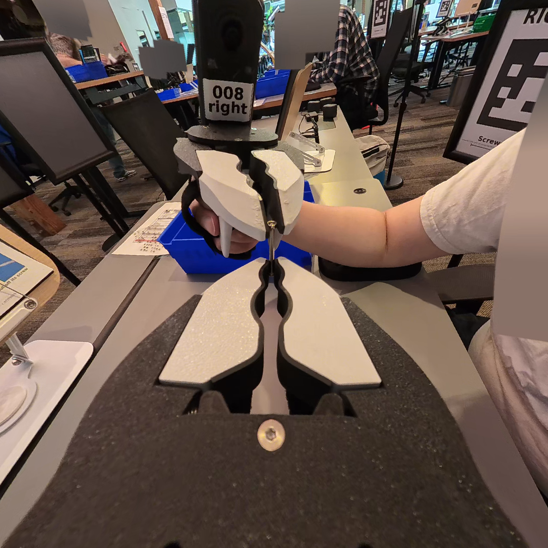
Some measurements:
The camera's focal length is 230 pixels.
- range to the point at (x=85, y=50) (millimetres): 1749
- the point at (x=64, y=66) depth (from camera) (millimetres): 2053
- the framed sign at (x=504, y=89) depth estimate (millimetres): 505
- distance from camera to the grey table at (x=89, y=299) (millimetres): 507
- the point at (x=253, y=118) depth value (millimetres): 1694
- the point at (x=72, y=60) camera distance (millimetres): 2119
